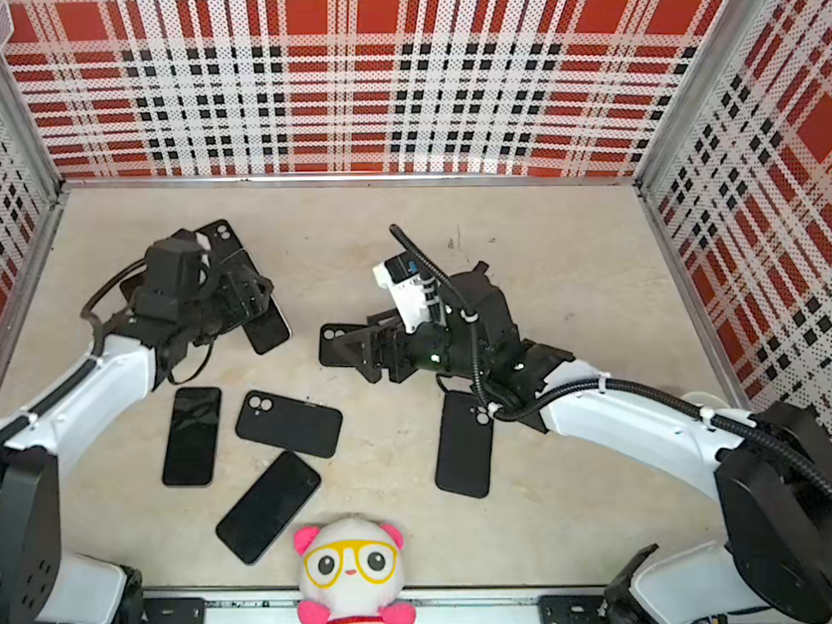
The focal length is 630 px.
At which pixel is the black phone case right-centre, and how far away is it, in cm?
(463, 458), 88.3 cm
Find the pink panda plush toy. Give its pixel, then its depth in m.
(353, 564), 0.726 m
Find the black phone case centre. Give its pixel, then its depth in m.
(287, 422), 0.920 m
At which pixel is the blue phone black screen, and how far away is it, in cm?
(252, 525), 82.7 cm
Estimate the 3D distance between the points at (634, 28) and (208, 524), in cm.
99.6
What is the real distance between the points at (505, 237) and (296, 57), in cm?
49.3
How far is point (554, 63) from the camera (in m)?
1.090
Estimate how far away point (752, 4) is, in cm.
94.1
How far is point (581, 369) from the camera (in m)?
0.608
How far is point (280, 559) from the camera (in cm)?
80.2
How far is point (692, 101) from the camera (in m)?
1.089
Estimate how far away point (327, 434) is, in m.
0.916
